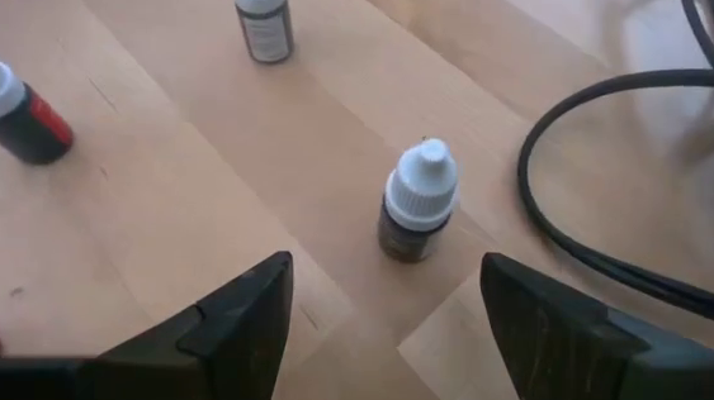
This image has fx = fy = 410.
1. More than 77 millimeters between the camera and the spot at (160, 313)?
Yes.
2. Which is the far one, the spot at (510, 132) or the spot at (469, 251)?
The spot at (510, 132).
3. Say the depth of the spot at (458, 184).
~140 millimeters.
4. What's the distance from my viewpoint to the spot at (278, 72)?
~163 millimeters.
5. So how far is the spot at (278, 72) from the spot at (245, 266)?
~80 millimeters.
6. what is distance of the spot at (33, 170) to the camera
~144 millimeters.
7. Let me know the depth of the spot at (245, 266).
~128 millimeters.
